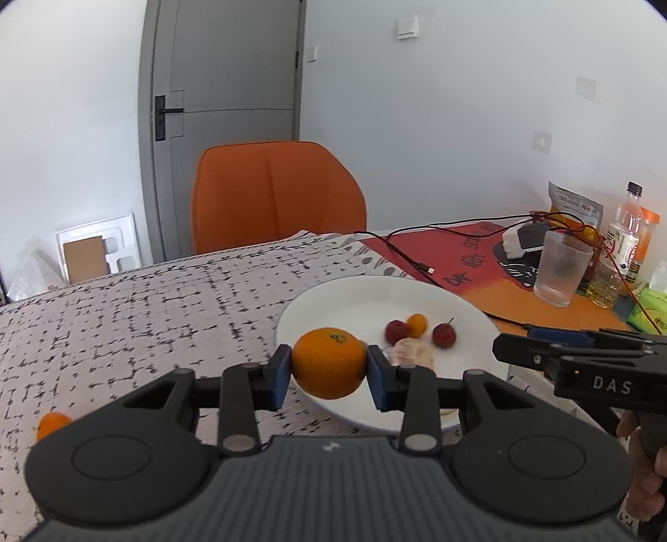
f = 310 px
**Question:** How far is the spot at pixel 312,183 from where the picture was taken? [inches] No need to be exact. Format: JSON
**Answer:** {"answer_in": 32}

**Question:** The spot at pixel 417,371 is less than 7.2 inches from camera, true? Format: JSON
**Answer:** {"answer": true}

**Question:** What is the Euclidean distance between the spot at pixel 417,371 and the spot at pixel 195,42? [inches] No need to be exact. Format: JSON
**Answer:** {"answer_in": 68}

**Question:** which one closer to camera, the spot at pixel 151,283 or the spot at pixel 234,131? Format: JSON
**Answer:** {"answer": "spot at pixel 151,283"}

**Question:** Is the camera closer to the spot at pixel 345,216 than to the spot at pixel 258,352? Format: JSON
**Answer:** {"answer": false}

